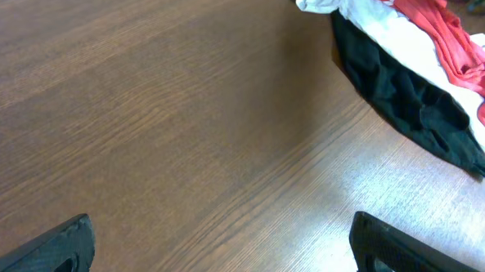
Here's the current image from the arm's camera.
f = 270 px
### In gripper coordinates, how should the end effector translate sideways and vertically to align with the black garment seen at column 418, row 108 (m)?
0.300 m to the right; 0.071 m down.

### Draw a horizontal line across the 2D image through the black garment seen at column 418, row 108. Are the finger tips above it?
No.

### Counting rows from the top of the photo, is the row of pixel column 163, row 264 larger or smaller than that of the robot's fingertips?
Larger.

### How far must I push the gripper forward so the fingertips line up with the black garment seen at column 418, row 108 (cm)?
Approx. 31.2 cm.

